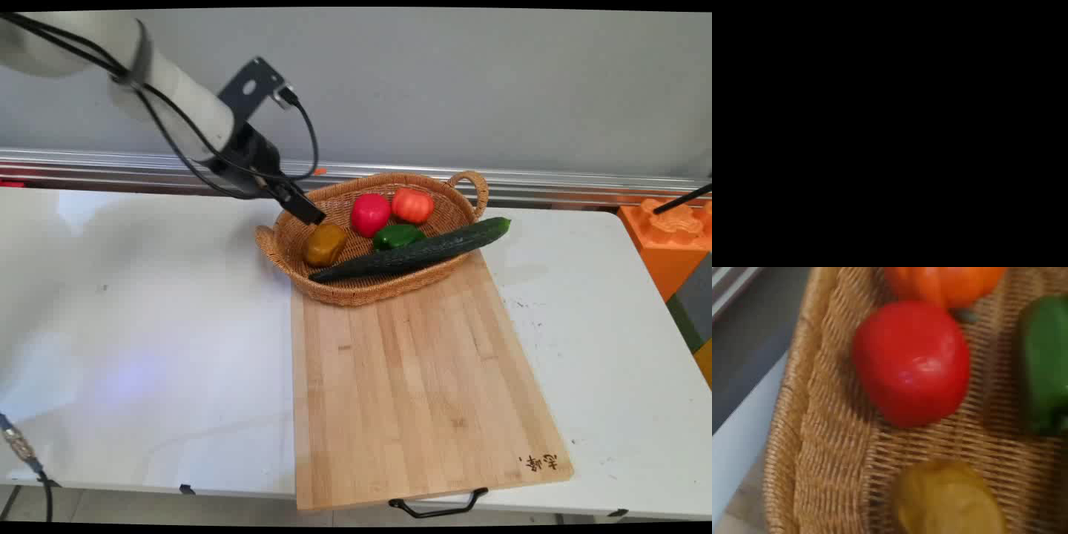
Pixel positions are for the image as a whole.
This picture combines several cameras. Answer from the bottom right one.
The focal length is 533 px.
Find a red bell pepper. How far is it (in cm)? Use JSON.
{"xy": [911, 361], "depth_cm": 31.2}
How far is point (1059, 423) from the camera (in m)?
0.330
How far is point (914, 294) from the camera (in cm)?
35.6
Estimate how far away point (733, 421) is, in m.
0.393
